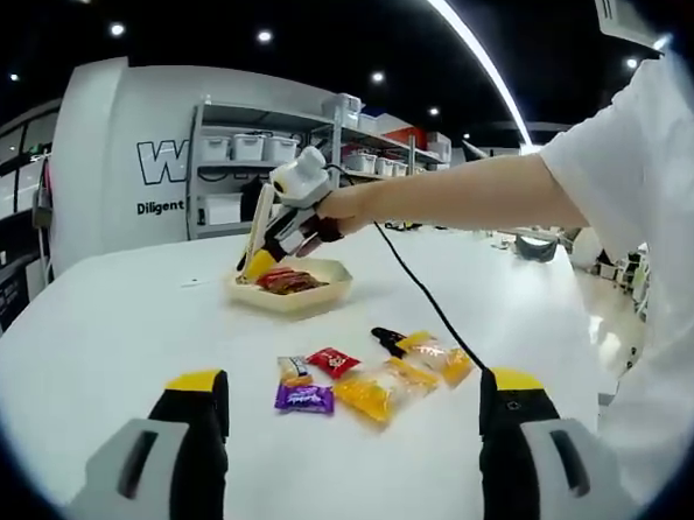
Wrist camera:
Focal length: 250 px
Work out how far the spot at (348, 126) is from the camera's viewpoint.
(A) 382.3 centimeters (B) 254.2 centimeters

(B)

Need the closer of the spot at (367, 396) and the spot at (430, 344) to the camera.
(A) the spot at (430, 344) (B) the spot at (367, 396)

(B)

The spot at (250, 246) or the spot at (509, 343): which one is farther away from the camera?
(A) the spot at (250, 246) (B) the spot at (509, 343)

(A)

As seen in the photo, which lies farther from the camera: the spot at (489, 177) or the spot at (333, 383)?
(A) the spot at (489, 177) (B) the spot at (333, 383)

(A)

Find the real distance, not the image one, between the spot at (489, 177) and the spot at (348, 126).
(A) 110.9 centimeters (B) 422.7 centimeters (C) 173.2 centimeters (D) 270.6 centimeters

(D)

